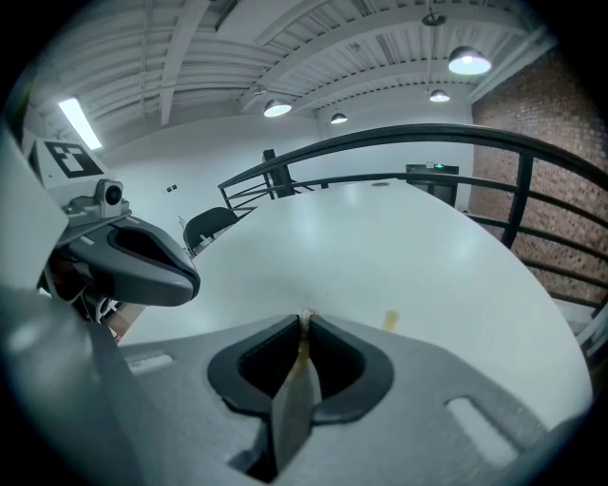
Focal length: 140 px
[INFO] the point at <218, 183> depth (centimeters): 284.7
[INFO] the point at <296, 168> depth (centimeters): 427.8
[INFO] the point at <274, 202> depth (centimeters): 61.9
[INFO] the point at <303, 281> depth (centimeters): 16.8
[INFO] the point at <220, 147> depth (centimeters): 264.7
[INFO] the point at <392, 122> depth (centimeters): 314.8
